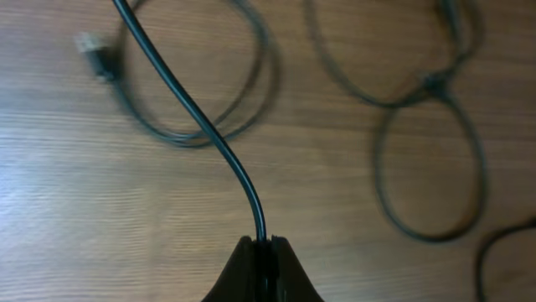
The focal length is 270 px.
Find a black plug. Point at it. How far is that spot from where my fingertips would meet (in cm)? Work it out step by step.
Where the fingertips would meet: pixel (264, 250), depth ~ 9.5 cm
Black plug: pixel (92, 47), depth ~ 18.6 cm
Ahead = object depth - fingertip depth = 18.6 - 9.5 = 9.1 cm
Right of the fingertips ~ -11.9 cm
Down from the fingertips ~ -10.6 cm
Straight-line distance = sqrt(ahead**2 + right**2 + down**2) = sqrt(9.1**2 + (-11.9)**2 + (-10.6)**2) = 18.4 cm
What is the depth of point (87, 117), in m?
0.181
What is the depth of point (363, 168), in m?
0.220
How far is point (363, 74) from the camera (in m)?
0.229
